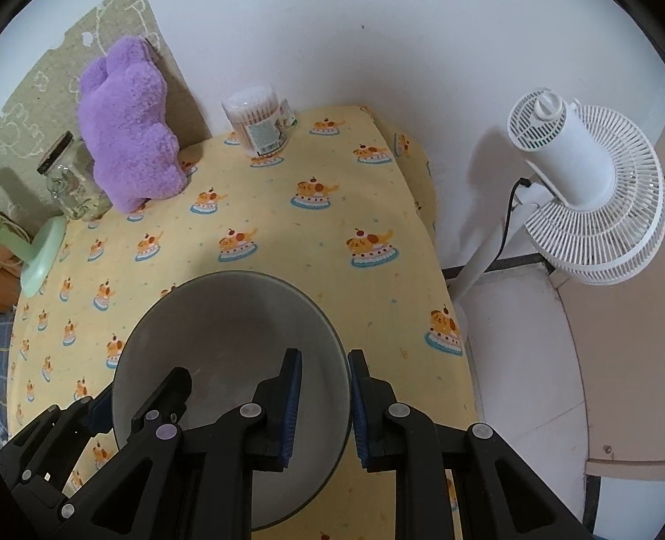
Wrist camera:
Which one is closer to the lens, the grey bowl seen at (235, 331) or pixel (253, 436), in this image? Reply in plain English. The grey bowl seen at (235, 331) and pixel (253, 436) differ in depth, and the closer of them is pixel (253, 436).
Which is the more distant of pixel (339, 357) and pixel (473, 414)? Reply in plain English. Measured from the camera, the farther of pixel (339, 357) and pixel (473, 414) is pixel (473, 414).
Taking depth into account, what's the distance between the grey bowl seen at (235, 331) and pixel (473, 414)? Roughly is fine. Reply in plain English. The segment joining the grey bowl seen at (235, 331) and pixel (473, 414) has a length of 17 centimetres.
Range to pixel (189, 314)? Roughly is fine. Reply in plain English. From the lens, pixel (189, 314) is about 14 centimetres away.
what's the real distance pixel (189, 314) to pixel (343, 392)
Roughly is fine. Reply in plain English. Measured point to point, pixel (189, 314) and pixel (343, 392) are 10 centimetres apart.
